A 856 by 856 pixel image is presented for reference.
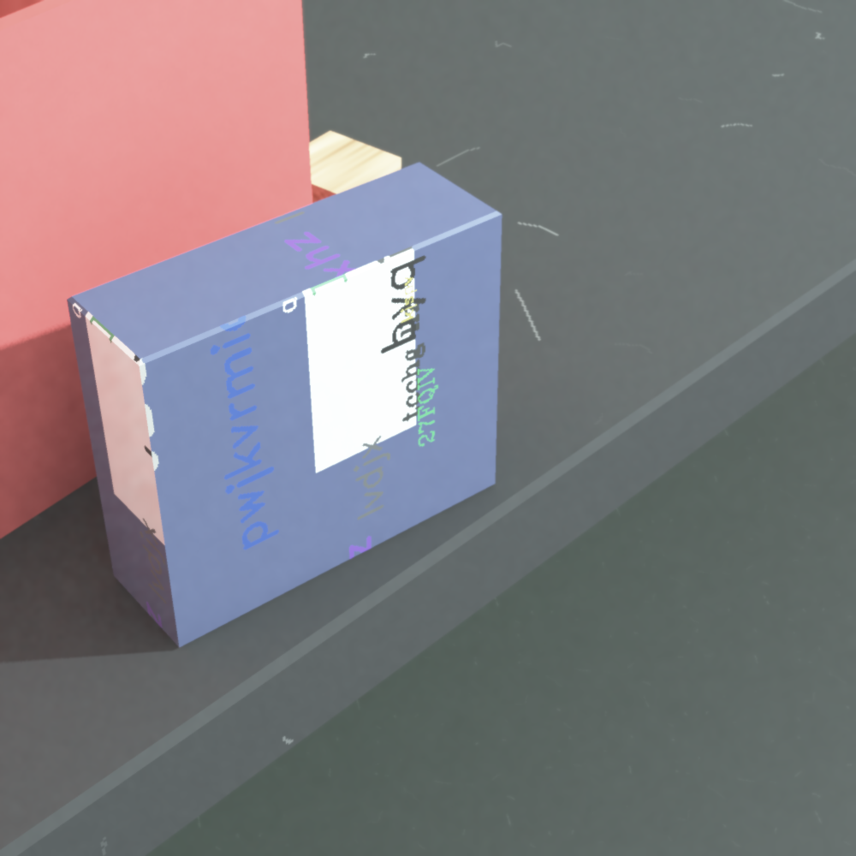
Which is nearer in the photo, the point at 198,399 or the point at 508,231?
the point at 198,399

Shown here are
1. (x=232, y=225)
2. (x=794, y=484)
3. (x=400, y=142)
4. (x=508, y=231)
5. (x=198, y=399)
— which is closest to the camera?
(x=198, y=399)

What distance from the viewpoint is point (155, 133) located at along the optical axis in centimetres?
37.5

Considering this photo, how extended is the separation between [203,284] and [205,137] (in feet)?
0.23

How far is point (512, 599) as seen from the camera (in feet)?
4.63

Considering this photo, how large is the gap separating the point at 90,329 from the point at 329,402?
2.14 inches

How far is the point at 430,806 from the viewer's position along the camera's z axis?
48.68 inches

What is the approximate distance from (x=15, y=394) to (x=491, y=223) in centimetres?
11.6

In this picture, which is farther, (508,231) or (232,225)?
(508,231)

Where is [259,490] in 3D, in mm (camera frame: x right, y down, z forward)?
(-36, 13, 350)

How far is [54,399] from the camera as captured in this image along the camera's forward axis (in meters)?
0.38

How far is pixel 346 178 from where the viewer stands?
46.8 centimetres

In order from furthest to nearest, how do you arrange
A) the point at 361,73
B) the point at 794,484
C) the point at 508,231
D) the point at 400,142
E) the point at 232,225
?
the point at 794,484 > the point at 361,73 > the point at 400,142 > the point at 508,231 > the point at 232,225

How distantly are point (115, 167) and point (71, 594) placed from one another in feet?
0.32

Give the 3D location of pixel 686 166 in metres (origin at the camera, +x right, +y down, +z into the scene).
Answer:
(0.083, -0.084, 0.527)

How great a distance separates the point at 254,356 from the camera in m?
0.33

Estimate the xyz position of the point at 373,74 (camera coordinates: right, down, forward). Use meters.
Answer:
(-0.019, -0.126, 0.581)

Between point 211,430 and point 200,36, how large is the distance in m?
0.10

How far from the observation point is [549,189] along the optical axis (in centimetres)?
51.6

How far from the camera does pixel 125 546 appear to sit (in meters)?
0.36

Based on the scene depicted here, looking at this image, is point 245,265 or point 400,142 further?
point 400,142

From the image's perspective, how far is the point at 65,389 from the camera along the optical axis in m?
0.39
